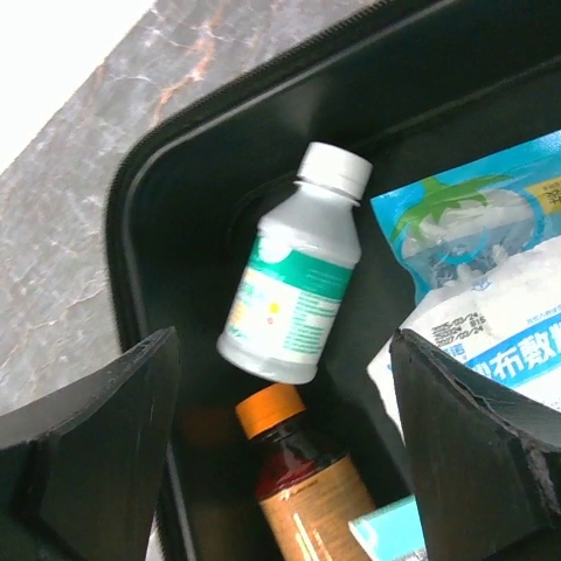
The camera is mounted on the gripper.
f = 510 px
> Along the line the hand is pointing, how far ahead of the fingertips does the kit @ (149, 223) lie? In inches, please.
The kit @ (149, 223) is 3 in ahead.
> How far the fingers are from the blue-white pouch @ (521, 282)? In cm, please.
That's about 8 cm.
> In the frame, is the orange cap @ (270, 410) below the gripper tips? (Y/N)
Y.
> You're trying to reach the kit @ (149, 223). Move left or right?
Left!
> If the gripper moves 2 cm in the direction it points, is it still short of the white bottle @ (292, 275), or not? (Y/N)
Y
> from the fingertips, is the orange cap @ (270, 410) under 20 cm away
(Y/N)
Y
